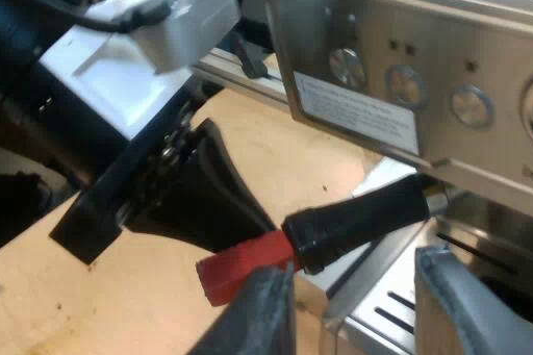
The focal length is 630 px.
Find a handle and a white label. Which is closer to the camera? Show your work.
Handle: at (322, 233), depth ≈ 33.6 cm
White label: at (386, 122), depth ≈ 28.5 cm
Compare the depths: 28.5 < 33.6
Closer: white label
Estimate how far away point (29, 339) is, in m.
0.546
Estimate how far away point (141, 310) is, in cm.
54.9
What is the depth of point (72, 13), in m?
0.275
